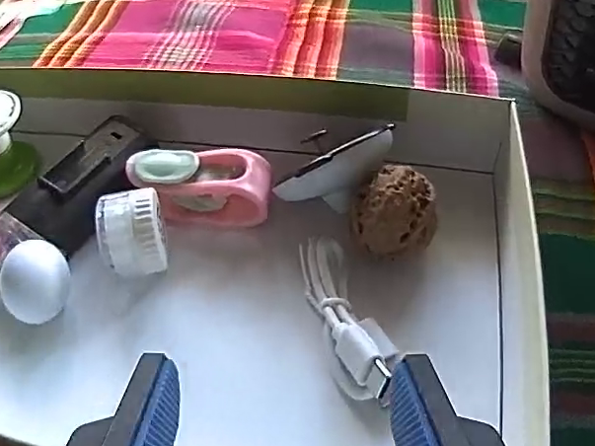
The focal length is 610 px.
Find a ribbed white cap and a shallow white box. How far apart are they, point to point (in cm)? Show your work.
Ribbed white cap: at (133, 230), depth ~ 18.1 cm
Shallow white box: at (235, 307), depth ~ 18.9 cm
Difference in the image plane ~ 3.9 cm
Depth difference = 18.9 - 18.1 = 0.8 cm
Distance = sqrt(difference in the image plane**2 + depth difference**2) = sqrt(3.9**2 + 0.8**2) = 4.0 cm
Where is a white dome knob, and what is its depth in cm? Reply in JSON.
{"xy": [35, 282], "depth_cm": 17.4}
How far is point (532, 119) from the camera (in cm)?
24.8
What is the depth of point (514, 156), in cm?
18.7
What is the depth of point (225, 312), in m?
0.188
